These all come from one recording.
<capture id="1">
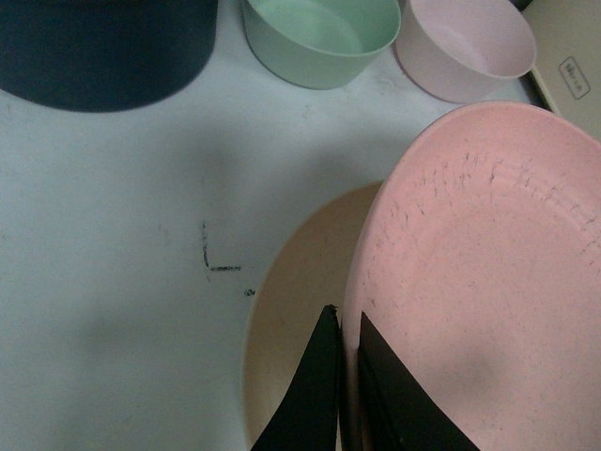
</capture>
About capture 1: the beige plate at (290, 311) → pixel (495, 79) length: 9.4 inches
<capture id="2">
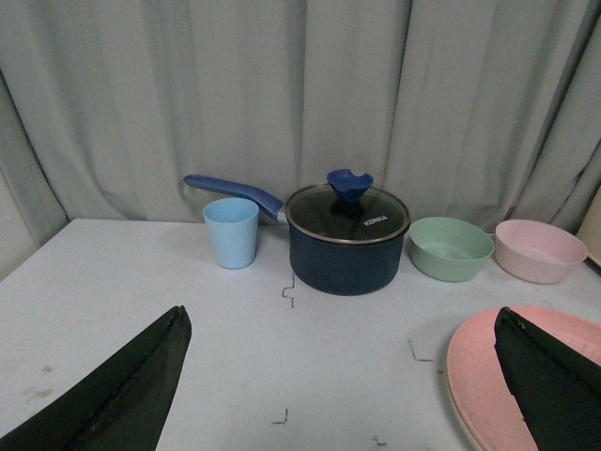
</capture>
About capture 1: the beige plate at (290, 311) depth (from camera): 7.5 inches
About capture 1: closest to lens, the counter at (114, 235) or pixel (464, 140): pixel (464, 140)
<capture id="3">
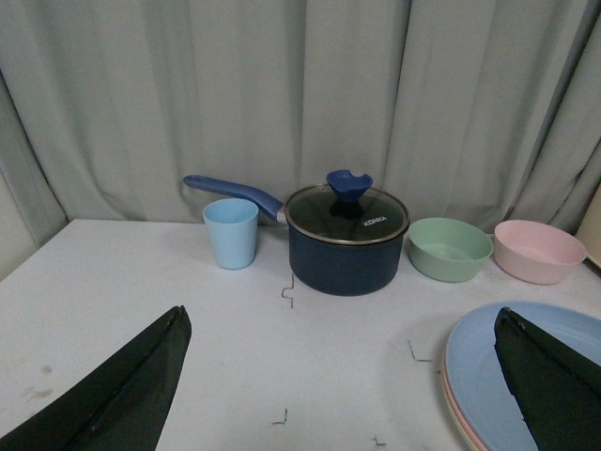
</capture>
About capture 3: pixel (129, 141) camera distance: 21.4 inches
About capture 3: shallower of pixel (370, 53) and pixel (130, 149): pixel (370, 53)
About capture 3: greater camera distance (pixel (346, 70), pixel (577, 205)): pixel (577, 205)
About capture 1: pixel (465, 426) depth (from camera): 5.0 inches
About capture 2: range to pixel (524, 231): 23.7 inches
